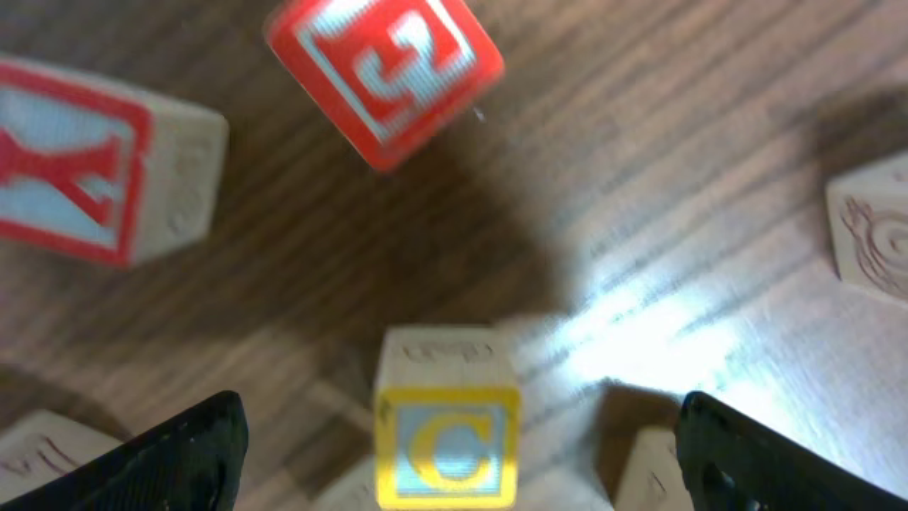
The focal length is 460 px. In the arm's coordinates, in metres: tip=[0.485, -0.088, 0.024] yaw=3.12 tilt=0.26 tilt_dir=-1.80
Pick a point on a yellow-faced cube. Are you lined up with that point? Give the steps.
Yellow-faced cube: at (446, 389)
Spot straight below the gripper: (452, 419)
Error right in the picture ≈ -0.002 m
Error up in the picture ≈ 0.007 m
Picture right, in the arm's axes = (cos(yaw), sin(yaw)) = (cos(3.12), sin(3.12)) = (-1.000, 0.022)
Picture up, in the arm's axes = (-sin(yaw), cos(yaw)) = (-0.022, -1.000)
Move = error right × picture right + error up × picture up = -0.002 × (-1.000, 0.022) + 0.007 × (-0.022, -1.000) = (0.002, -0.007) m
Target = tip + move = (0.485, -0.088) + (0.002, -0.007) = (0.487, -0.095) m
Length of the move = √(0.002² + (-0.007)²) = 0.007 m
Lined up (within 0.02 m)? 0.007 < 0.02, so yes
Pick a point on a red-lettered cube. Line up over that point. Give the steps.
Red-lettered cube: at (111, 149)
Spot straight below the gripper: (452, 419)
Error right in the picture ≈ -0.060 m
Error up in the picture ≈ 0.054 m
Picture right, in the arm's axes = (cos(yaw), sin(yaw)) = (cos(3.12), sin(3.12)) = (-1.000, 0.022)
Picture up, in the arm's axes = (-sin(yaw), cos(yaw)) = (-0.022, -1.000)
Move = error right × picture right + error up × picture up = -0.060 × (-1.000, 0.022) + 0.054 × (-0.022, -1.000) = (0.059, -0.055) m
Target = tip + move = (0.485, -0.088) + (0.059, -0.055) = (0.544, -0.143) m
Length of the move = √(0.059² + (-0.055)²) = 0.081 m
Lined up before moving (within 0.02 m)? 0.081 ≥ 0.02, so no
